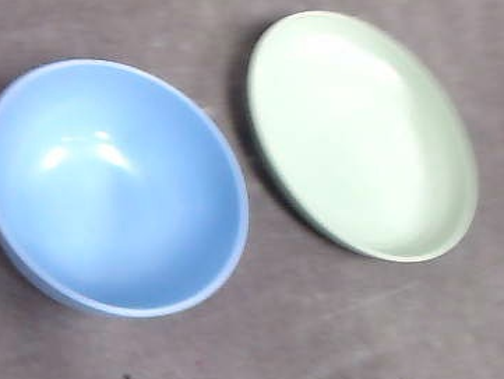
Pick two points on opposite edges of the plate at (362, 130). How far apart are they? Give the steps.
Real size ~ 20.1 cm
Opposite edges: (281, 20), (437, 255)
Apparent size = sqrt((437 - 281)**2 + (255 - 20)**2) = 282 px
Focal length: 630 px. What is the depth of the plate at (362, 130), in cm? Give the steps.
Depth = focal length * real size / apparent size = 630 * 20.1 / 282 = 44.9 cm
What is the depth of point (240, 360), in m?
0.371
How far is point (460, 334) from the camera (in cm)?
46.5
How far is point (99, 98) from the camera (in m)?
0.342
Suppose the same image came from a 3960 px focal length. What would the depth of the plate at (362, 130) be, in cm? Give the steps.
Depth = focal length * real size / apparent size = 3960 * 20.1 / 282 = 282.3 cm
